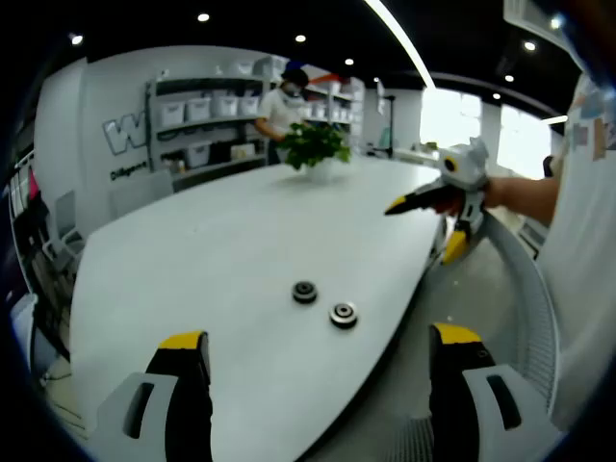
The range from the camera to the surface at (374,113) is 454.2 cm.
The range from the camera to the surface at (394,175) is 118.9 cm.
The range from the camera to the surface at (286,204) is 73.3 cm.
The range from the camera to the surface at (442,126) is 392.1 cm.
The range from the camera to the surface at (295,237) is 52.6 cm.
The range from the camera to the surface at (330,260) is 43.8 cm.
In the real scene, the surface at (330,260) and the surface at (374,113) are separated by 549.8 cm, point to point.
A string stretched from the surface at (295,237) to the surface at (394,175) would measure 94.5 cm.
